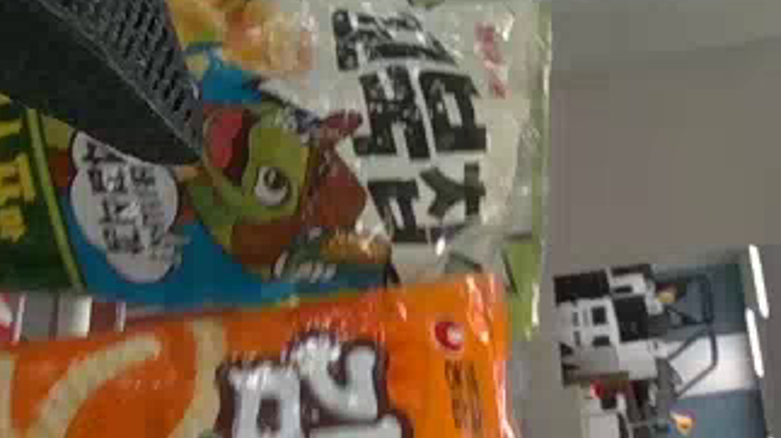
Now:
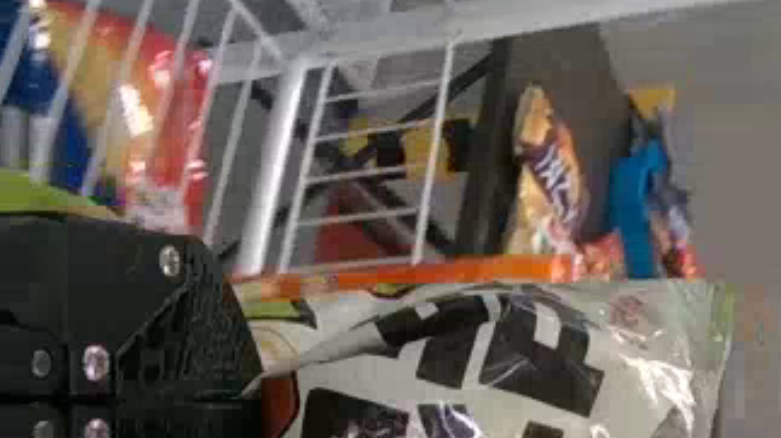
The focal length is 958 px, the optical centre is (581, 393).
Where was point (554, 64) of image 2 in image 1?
hidden
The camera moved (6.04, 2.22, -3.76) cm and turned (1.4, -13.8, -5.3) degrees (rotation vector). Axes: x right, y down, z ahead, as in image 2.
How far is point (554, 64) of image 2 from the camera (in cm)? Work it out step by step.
Same point in image 1: hidden, so can't triangulate
Estimated depth ~ 142.1 cm
